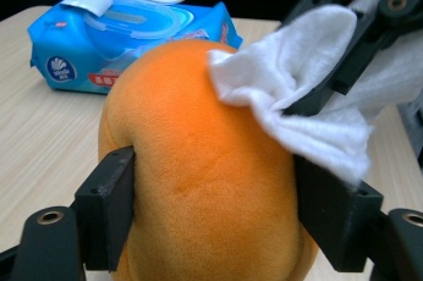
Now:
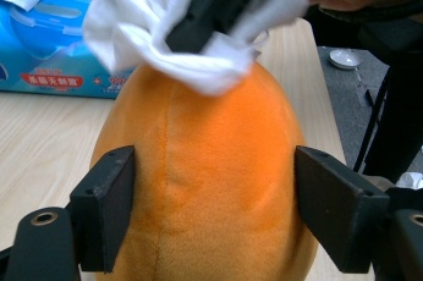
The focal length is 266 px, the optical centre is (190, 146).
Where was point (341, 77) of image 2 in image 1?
hidden
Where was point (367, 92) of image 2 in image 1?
[418, 111]
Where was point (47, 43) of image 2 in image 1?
[116, 45]
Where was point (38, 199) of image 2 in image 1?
hidden
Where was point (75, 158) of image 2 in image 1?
hidden
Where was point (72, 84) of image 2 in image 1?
hidden
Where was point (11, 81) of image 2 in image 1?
[79, 81]
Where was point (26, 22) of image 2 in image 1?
[98, 27]
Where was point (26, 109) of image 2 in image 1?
[89, 107]
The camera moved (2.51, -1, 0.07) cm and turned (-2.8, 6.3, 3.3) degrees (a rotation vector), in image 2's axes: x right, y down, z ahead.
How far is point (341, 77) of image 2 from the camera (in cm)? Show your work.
Match in image 1: hidden, so can't triangulate
Estimated depth ≈ 140.3 cm
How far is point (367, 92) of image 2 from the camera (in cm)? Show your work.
Match in image 1: (418, 111)
Lens distortion: small
Without the rotation = (418, 111) rotated by (2.8, -6.3, -3.3) degrees = (371, 90)
Parallax in x = 371 - 367 = 4 px, too small to triangulate
Estimated depth ≈ 131.0 cm
